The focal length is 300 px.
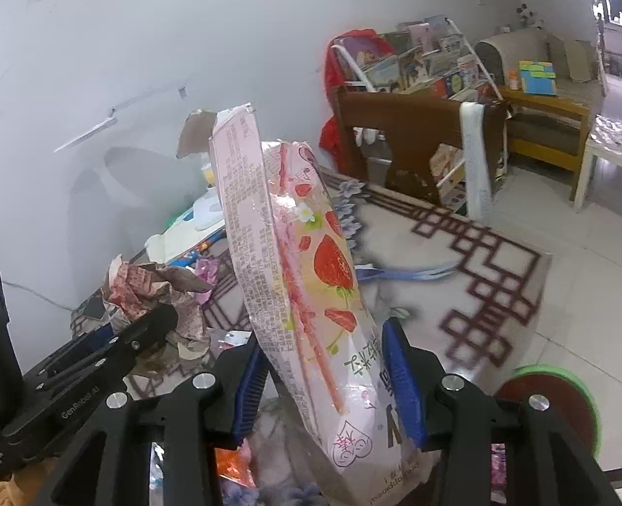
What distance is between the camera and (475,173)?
17.50 inches

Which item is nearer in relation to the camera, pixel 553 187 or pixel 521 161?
pixel 553 187

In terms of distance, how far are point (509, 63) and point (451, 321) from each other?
5.902 ft

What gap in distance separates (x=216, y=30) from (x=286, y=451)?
1061 millimetres

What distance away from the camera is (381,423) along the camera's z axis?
9.1cm

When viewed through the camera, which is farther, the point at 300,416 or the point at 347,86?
the point at 347,86

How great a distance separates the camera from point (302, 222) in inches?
3.94

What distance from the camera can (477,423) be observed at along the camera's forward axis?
0.057m

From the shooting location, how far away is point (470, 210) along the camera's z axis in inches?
19.34

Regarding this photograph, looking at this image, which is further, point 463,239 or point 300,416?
point 463,239

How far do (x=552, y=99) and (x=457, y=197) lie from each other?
807 millimetres

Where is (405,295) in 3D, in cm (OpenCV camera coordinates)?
(14.0, 6.3, 43.5)

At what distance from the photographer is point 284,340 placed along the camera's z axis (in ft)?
0.291

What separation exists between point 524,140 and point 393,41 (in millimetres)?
1058

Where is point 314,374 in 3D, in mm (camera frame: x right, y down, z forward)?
(1, 37, 87)

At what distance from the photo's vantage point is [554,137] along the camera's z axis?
4.004ft

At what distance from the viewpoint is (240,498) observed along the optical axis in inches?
11.26

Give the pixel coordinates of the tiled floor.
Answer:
(621, 312)
